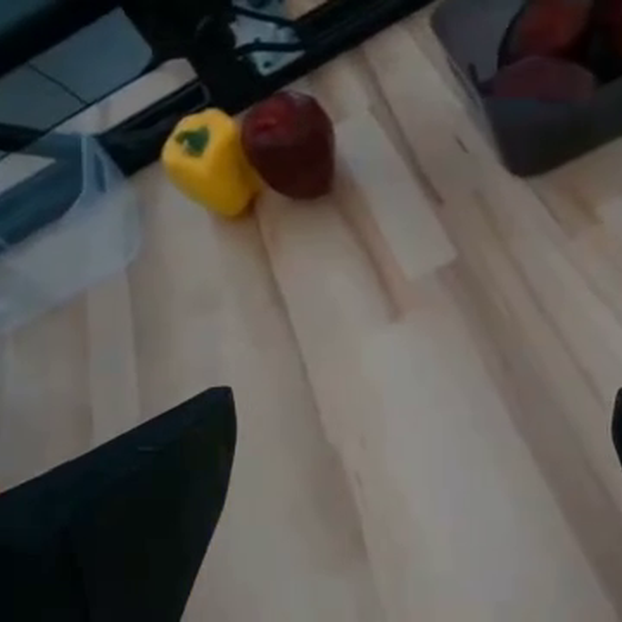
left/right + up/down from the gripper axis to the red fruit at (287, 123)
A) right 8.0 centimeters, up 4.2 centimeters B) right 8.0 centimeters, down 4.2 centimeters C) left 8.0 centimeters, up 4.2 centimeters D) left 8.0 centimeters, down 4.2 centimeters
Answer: C
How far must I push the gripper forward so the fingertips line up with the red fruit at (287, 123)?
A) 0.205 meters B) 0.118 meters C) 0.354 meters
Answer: C
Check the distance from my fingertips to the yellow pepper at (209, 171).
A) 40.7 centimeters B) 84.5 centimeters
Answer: A
